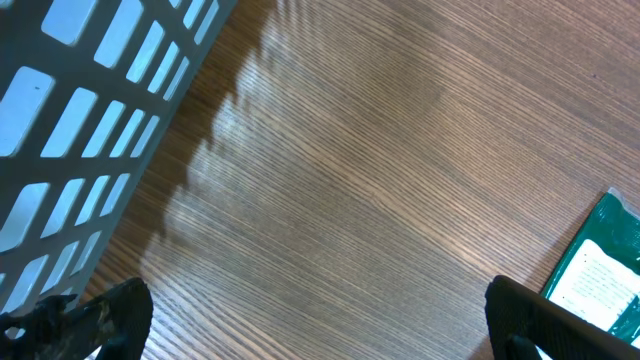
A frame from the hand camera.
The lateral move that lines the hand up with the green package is 0.200 m right.
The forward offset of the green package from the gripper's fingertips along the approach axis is 0.108 m.
